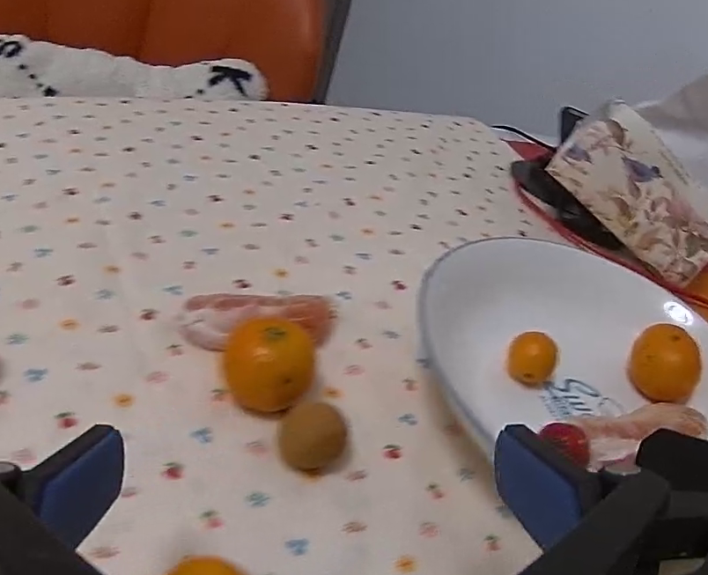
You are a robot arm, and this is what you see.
> How far is the spot at 553,186 beyond the spot at 663,306 as seen from the camera? (in meters) Format: JSON
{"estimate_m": 0.192}
> In this picture, how far from the camera is the spot at 630,422? (in meters) Format: JSON
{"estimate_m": 0.283}
> Report the depth value at the spot at 357,552. (in meters) Format: JSON
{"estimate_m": 0.220}
> From where this photo was taken, how far away is the spot at 652,395? (in meters) Format: JSON
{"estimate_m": 0.324}
> How far off is the spot at 124,271 from whoever took this picture? (in meters) Format: JSON
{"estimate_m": 0.311}
> What's the depth to the spot at 106,270? (in meters) Format: JSON
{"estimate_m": 0.307}
